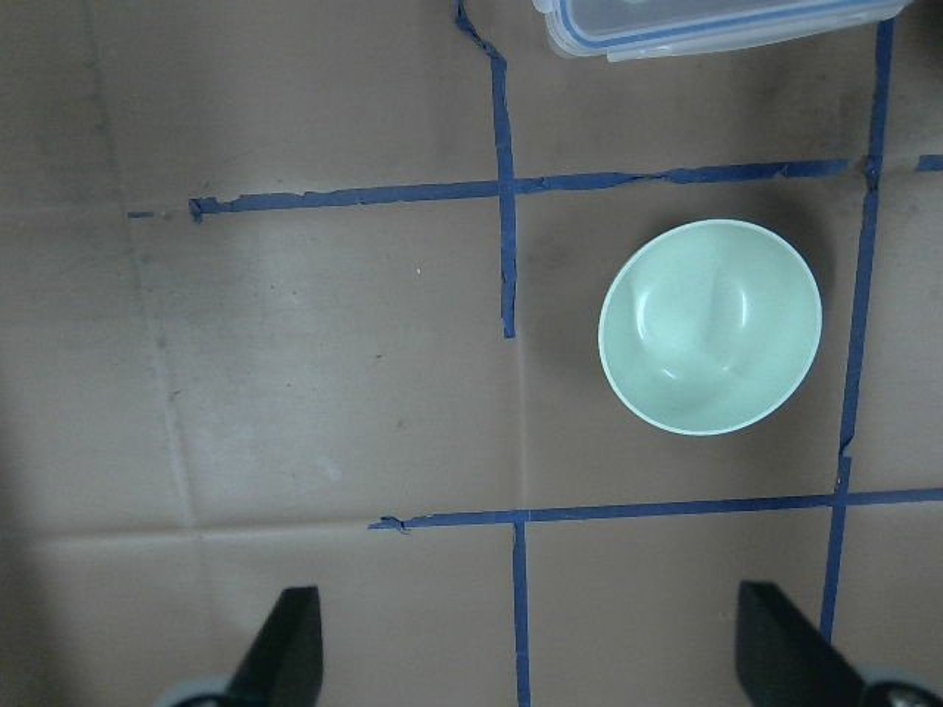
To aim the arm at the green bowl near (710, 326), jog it 0.15 m to the right and 0.05 m up.
